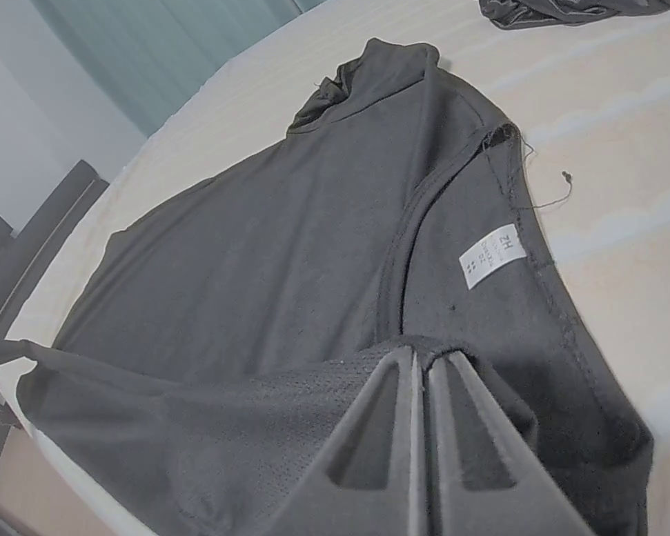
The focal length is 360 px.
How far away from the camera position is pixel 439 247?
0.179 metres

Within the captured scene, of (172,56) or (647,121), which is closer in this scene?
(647,121)

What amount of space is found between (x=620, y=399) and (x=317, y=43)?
2.450 ft

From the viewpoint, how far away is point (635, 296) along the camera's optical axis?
105 mm

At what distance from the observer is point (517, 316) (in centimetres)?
13.3

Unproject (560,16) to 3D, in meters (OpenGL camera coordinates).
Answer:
(0.177, 0.195, -0.201)

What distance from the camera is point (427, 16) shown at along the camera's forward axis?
1.270ft

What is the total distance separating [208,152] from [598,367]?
1.945ft

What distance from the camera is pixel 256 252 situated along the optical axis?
279mm

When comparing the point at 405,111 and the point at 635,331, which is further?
the point at 405,111

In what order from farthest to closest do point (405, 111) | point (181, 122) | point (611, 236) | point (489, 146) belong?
point (181, 122), point (405, 111), point (489, 146), point (611, 236)

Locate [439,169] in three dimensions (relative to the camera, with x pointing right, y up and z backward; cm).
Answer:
(6.2, 5.7, -20.3)

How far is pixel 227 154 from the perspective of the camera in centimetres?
48.9

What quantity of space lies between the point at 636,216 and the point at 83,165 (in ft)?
9.032

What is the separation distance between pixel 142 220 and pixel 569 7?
60.7 centimetres

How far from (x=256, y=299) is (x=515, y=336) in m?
0.168

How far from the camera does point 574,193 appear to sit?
0.142 meters

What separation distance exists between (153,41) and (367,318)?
2.338 metres

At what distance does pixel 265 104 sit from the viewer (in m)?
0.550

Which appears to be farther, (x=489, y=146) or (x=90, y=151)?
(x=90, y=151)

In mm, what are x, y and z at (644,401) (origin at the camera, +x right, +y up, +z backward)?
(94, -50, -90)

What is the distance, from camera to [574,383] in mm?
106

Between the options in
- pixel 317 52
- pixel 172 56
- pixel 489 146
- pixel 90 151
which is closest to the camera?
pixel 489 146
